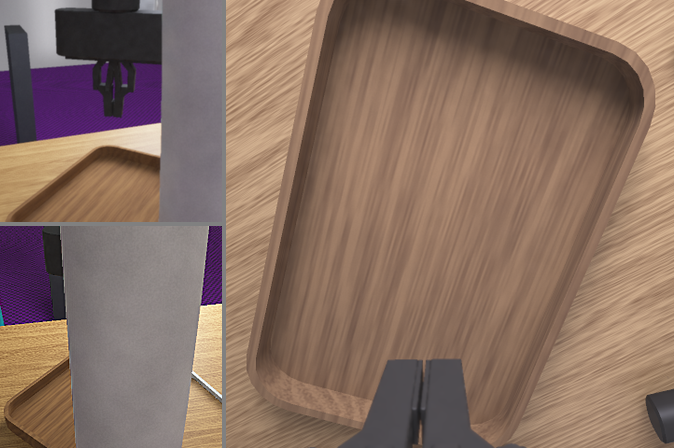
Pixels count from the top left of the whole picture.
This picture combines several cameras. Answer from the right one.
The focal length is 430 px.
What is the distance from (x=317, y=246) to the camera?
267 millimetres

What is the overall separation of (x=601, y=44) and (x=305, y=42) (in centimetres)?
15.6

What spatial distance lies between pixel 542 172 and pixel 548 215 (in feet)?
0.087

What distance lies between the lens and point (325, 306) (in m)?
0.279

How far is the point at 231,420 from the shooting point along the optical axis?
31.2 centimetres

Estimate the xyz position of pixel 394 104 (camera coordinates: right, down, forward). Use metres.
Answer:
(-0.031, -0.067, 0.241)

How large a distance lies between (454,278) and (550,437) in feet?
0.471

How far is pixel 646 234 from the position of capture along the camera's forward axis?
0.261m

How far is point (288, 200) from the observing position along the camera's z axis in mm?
238

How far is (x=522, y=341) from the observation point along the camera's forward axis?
0.282 metres

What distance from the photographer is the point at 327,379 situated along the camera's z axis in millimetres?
295

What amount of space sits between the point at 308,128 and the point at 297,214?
55 millimetres

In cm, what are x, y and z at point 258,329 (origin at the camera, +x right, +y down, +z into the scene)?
(-11.5, 6.3, 26.2)

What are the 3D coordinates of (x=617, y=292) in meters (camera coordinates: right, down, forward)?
(0.108, 0.044, 0.273)

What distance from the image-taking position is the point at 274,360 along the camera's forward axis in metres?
0.292

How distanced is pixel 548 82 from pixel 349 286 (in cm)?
17.1

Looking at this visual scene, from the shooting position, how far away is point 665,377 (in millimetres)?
290
